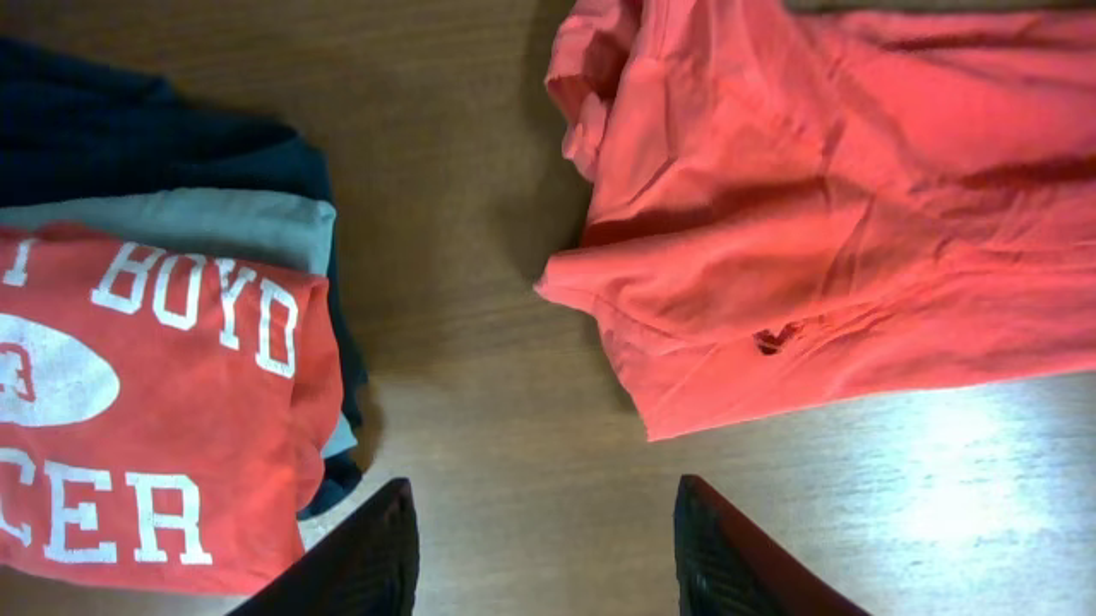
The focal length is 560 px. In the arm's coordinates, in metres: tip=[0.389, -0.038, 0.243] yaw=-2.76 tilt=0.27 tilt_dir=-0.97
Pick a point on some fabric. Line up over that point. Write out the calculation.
Fabric: pixel (834, 254)
Spot straight below the gripper: (572, 289)
Offset right in the image ~ 0.154 m
Offset up in the image ~ 0.021 m
Image right, in the arm's axes = (cos(yaw), sin(yaw)) = (cos(-2.76), sin(-2.76)) = (-0.928, -0.372)
Image up, in the arm's axes = (-sin(yaw), cos(yaw)) = (0.372, -0.928)
Move = offset right * image right + offset up * image up = 0.154 * (-0.928, -0.372) + 0.021 * (0.372, -0.928) = (-0.135, -0.077) m
Target = tip + move = (0.389, -0.038) + (-0.135, -0.077) = (0.254, -0.115) m
Distance to move = sqrt((-0.135)**2 + (-0.077)**2) = 0.155 m
Already lined up (within 0.02 m)? 0.155 >= 0.02, so no
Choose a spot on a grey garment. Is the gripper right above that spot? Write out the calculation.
Grey garment: pixel (257, 225)
Spot straight below the gripper: (572, 289)
Offset right in the image ~ -0.158 m
Offset up in the image ~ 0.039 m
Image right, in the arm's axes = (cos(yaw), sin(yaw)) = (cos(-2.76), sin(-2.76)) = (-0.928, -0.372)
Image up, in the arm's axes = (-sin(yaw), cos(yaw)) = (0.372, -0.928)
Move = offset right * image right + offset up * image up = -0.158 * (-0.928, -0.372) + 0.039 * (0.372, -0.928) = (0.161, 0.023) m
Target = tip + move = (0.389, -0.038) + (0.161, 0.023) = (0.550, -0.015) m
Distance to move = sqrt(0.161**2 + 0.023**2) = 0.163 m
Lined up (within 0.02 m)? 0.163 >= 0.02, so no
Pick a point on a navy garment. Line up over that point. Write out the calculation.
Navy garment: pixel (105, 137)
Spot straight below the gripper: (572, 289)
Offset right in the image ~ -0.267 m
Offset up in the image ~ 0.084 m
Image right, in the arm's axes = (cos(yaw), sin(yaw)) = (cos(-2.76), sin(-2.76)) = (-0.928, -0.372)
Image up, in the arm's axes = (-sin(yaw), cos(yaw)) = (0.372, -0.928)
Move = offset right * image right + offset up * image up = -0.267 * (-0.928, -0.372) + 0.084 * (0.372, -0.928) = (0.279, 0.021) m
Target = tip + move = (0.389, -0.038) + (0.279, 0.021) = (0.668, -0.017) m
Distance to move = sqrt(0.279**2 + 0.021**2) = 0.280 m
Already lined up (within 0.02 m)? 0.280 >= 0.02, so no
